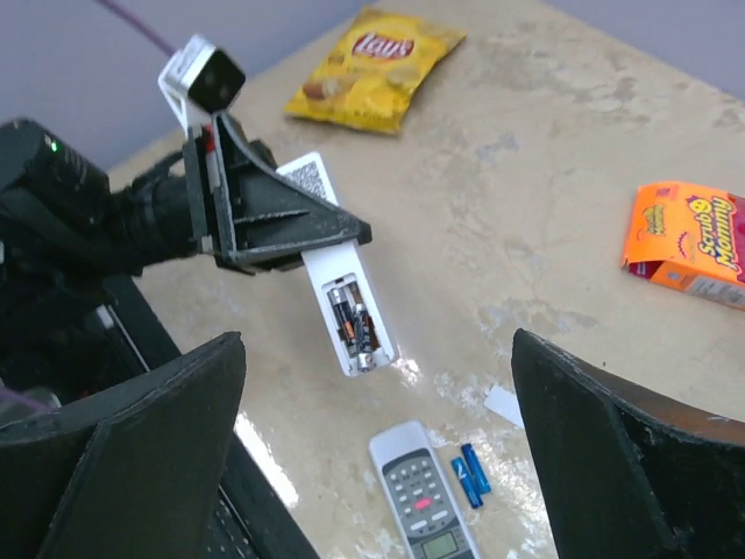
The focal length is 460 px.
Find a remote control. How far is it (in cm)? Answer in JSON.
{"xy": [427, 515], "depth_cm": 37.6}
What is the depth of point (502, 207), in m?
0.52
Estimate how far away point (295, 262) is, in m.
0.32
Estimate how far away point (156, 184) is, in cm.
30.9
